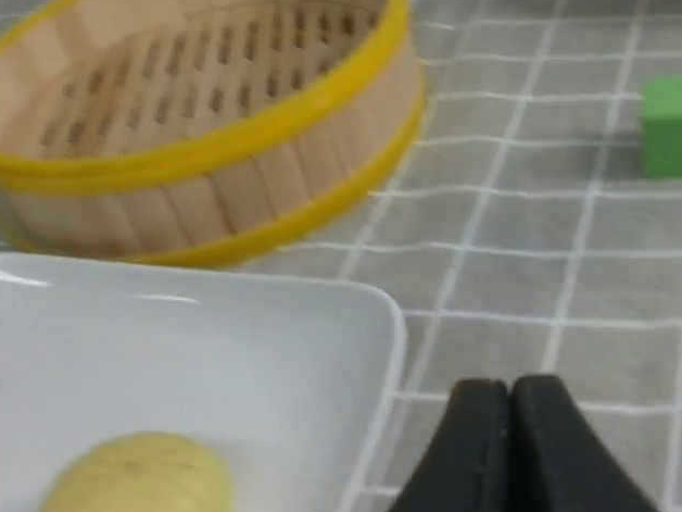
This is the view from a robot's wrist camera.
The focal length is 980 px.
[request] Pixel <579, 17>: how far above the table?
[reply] 0.0 cm
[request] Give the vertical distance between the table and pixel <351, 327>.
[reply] 1.9 cm
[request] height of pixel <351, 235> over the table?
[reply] 0.0 cm
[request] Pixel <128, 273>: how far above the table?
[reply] 2.1 cm
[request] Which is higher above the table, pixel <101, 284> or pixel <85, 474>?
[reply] pixel <85, 474>
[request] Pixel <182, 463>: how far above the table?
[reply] 3.8 cm
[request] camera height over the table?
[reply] 27.0 cm
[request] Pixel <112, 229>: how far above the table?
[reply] 3.2 cm
